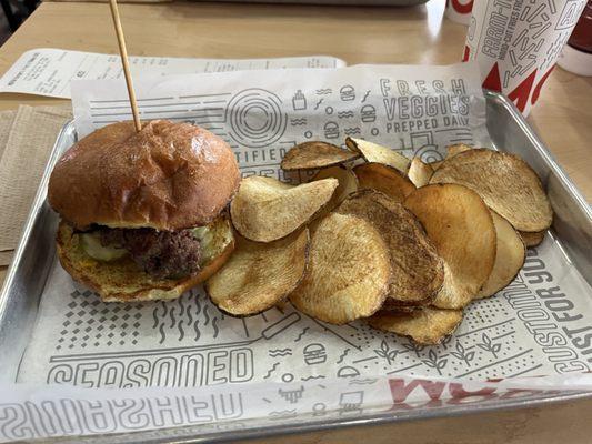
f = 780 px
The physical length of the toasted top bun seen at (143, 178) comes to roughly 107 mm.
